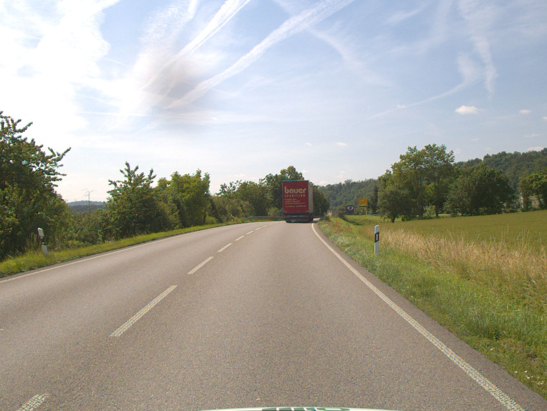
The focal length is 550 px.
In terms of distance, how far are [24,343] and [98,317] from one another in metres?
1.39

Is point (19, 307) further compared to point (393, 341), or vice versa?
point (19, 307)

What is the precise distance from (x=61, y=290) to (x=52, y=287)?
16.5 inches

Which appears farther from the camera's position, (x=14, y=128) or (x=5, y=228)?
(x=14, y=128)

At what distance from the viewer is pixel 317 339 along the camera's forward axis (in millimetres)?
6337

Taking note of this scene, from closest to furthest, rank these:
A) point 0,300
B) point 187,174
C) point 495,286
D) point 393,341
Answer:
point 393,341, point 0,300, point 495,286, point 187,174

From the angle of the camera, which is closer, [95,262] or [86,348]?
[86,348]

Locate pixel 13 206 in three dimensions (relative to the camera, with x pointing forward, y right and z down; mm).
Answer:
(27240, -12777, 53)

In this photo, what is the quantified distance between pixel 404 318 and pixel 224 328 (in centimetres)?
258

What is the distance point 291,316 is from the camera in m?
7.61

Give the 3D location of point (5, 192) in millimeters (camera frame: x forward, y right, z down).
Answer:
(31232, -15144, -715)

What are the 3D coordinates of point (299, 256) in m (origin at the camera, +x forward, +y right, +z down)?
(16.45, 0.77, 1.45)

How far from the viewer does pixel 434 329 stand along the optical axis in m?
6.95

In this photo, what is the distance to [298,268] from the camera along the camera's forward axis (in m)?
13.5

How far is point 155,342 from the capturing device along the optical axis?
20.5 feet

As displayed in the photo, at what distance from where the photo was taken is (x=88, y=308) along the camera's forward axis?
8.21 meters

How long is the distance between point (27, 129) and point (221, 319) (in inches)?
1093

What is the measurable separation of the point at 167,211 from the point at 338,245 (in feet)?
76.1

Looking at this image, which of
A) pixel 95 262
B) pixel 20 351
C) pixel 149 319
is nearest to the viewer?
pixel 20 351

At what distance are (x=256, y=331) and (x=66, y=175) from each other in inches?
1216

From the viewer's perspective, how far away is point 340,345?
6.10 metres

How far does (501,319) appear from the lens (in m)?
6.83

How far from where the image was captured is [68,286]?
10.5 meters
